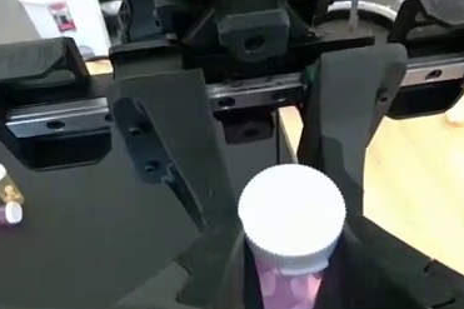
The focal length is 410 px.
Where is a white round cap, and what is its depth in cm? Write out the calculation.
Pixel: (290, 209)
Edges: (269, 265), (310, 168)
Apparent size = sqrt((310 - 269)**2 + (265 - 168)**2) = 105 px
Actual size ~ 2.8 cm
Distance from the camera = focal length * actual size / apparent size = 410 * 2.8 / 105 = 10.9 cm
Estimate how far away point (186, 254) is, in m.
0.076
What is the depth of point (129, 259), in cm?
47.4
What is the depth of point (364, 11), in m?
0.583
